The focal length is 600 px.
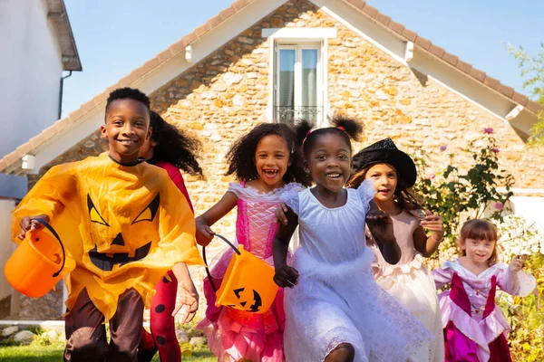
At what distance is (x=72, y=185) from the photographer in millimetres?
3490

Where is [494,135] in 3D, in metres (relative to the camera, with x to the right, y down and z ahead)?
(3.92, -0.81, 10.59)

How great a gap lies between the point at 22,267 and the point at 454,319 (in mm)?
3504

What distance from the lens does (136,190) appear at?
11.4 feet

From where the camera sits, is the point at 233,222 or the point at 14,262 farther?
the point at 233,222

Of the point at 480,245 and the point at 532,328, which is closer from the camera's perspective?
the point at 480,245

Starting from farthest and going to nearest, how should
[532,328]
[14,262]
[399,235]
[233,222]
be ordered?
[233,222] → [532,328] → [399,235] → [14,262]

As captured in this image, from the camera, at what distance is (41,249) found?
319 cm

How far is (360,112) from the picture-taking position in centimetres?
1072

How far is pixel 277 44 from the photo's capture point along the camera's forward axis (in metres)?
11.1

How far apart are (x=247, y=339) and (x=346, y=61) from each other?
7.67 metres

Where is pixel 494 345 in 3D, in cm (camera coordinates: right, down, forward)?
(186, 138, 504)

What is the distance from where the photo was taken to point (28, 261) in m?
3.05

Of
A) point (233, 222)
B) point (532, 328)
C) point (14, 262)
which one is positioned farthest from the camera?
point (233, 222)

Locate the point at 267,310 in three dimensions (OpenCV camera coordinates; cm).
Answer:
(-3, 87, 402)

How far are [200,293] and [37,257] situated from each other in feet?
26.1

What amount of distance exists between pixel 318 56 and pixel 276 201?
7165 mm

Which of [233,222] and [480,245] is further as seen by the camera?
[233,222]

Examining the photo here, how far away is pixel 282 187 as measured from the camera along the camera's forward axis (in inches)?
177

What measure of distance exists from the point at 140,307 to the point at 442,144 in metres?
8.18

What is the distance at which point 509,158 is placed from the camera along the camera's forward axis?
34.4 feet

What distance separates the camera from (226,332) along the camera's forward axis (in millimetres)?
4152

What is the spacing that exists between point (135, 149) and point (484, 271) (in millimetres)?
3214
